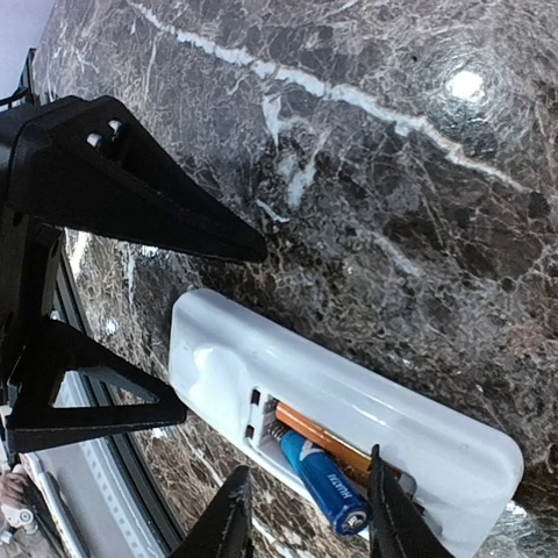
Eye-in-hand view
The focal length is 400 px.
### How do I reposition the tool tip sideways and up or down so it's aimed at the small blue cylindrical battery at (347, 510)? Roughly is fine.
right 1 centimetre and down 0 centimetres

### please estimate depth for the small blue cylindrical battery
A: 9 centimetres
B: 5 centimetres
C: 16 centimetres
A

